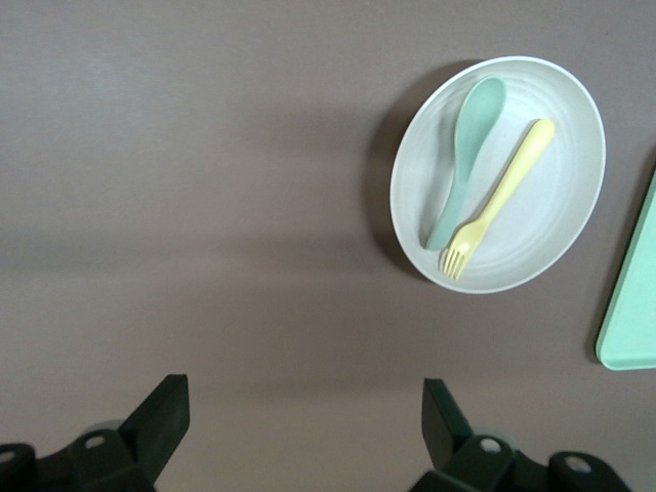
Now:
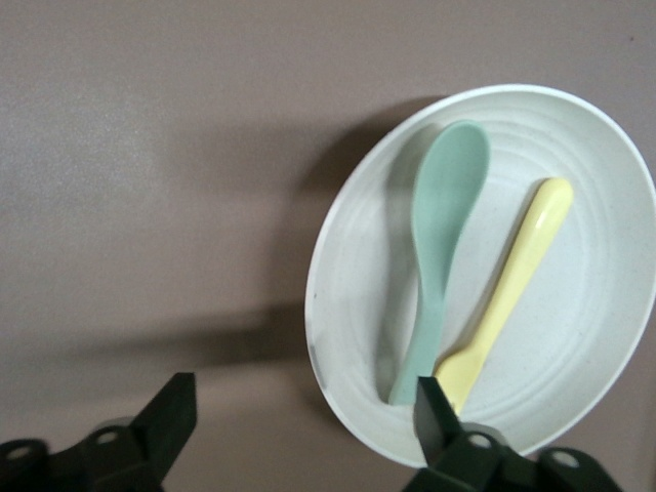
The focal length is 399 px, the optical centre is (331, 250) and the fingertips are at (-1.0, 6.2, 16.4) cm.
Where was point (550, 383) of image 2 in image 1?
[525, 254]
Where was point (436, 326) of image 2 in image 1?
[460, 201]
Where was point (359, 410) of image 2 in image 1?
[411, 248]
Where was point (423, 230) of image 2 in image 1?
[460, 141]
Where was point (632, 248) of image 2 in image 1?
[587, 170]
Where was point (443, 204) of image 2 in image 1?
[474, 126]
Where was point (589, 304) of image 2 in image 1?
[557, 205]
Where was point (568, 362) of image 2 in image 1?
[538, 242]
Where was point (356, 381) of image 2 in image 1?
[409, 231]
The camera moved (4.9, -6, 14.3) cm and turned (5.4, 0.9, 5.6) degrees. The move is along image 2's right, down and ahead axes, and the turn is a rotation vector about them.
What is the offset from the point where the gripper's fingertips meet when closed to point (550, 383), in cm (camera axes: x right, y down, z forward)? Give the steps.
Match in image 1: (525, 254)
Lens distortion: small
With the camera's turn undone = (525, 254) rotated by (-5.4, -0.9, -5.6) degrees = (519, 273)
Disparity in y = 273 - 383 = -110 px
Pixels from centre = 273 - 250 = 23 px
Depth = (focal length · move down - pixels from centre · move ahead) / disparity = (399 · (-6) - 23 · 14.3) / (-110) = (-2394 - 328.9) / (-110) = -2722.9 / (-110) = 24.8 cm
Right of the camera ≈ 13.9 cm
Down from the camera ≈ 8.4 cm
From the fingertips = (right, down, depth) - fingertips = (13.9, 8.4, 24.8) - (-1.0, 6.2, 16.4) = (14.9, 2.2, 8.4) cm
Between the fingers? no
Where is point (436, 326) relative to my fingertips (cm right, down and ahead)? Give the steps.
Match in image 1: (460, 201)
Lens distortion: small
With the camera's turn undone = (460, 201) rotated by (-5.4, -0.9, -5.6) degrees = (449, 227)
Disparity in y = 227 - 326 = -99 px
Pixels from centre = 227 - 250 = -23 px
Depth = (focal length · move down - pixels from centre · move ahead) / disparity = (399 · (-6) - (-23) · 14.3) / (-99) = (-2394 - (-328.9)) / (-99) = -2065.1 / (-99) = 20.9 cm
Right of the camera = (x - centre x) · depth / focal length = (436 - 331) · 20.9 / 399 = 5.5 cm
Down from the camera = (y - centre y) · depth / focal length = (326 - 250) · 20.9 / 399 = 4.0 cm
From the fingertips = (right, down, depth) - fingertips = (5.5, 4.0, 20.9) - (-1.0, 6.2, 16.4) = (6.5, -2.2, 4.5) cm
Between the fingers? no
